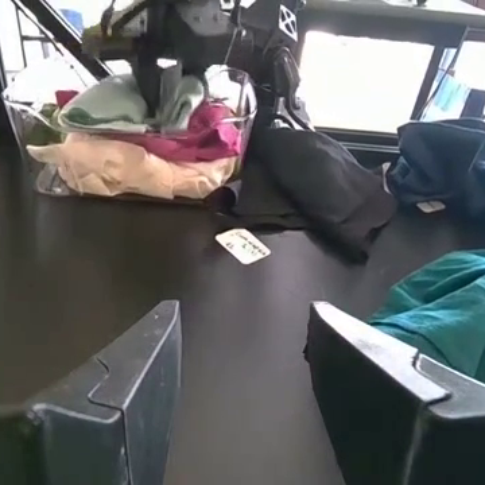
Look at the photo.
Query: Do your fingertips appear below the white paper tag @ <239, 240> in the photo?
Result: Yep.
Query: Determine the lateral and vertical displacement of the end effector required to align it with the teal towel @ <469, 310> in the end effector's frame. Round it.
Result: It's 17 cm right and 9 cm down.
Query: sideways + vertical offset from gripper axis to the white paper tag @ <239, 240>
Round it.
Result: Move 2 cm right and 10 cm down.
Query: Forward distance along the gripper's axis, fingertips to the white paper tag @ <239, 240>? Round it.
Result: That'd be 32 cm.
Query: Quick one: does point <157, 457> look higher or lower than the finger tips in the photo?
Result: In the photo, point <157, 457> appears lower than the finger tips.
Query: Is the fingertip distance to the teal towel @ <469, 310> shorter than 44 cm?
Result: Yep
